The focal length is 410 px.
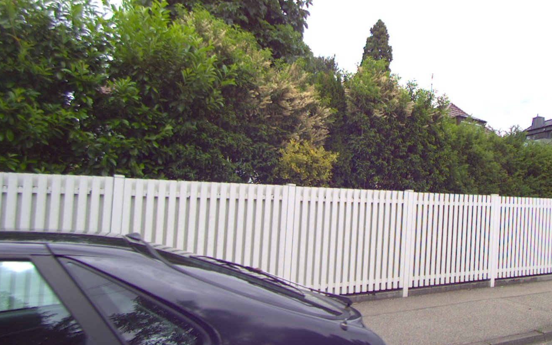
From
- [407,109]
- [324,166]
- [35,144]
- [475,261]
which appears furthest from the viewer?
[475,261]

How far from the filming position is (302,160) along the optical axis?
5.94 m

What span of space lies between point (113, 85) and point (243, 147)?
66.0 inches

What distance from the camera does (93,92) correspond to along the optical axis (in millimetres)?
5137

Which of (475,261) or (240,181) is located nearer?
(240,181)

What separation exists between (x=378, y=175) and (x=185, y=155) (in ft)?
10.3

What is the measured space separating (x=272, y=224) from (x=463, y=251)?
3735 millimetres

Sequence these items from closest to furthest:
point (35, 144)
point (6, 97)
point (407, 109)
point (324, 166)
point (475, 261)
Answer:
point (6, 97)
point (35, 144)
point (324, 166)
point (407, 109)
point (475, 261)

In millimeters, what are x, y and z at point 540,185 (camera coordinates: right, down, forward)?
(6012, 255, 8840)

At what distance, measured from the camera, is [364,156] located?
6.70 meters

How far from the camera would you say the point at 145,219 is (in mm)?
4971

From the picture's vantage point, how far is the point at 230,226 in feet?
17.6

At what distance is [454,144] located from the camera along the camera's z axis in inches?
311

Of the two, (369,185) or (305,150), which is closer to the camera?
(305,150)

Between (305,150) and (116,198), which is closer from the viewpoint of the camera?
(116,198)

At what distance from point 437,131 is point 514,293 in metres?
2.99

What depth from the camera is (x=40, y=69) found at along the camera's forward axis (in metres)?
4.81

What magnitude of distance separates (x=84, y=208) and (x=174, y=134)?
1.36 m

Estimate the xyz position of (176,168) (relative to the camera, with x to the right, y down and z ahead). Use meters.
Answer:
(-1.23, -0.04, 5.39)

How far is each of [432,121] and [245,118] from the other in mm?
3292

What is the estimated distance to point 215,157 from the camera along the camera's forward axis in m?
5.52

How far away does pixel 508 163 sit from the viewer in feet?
28.0

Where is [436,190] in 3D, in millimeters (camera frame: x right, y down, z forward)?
(2829, 298, 7035)
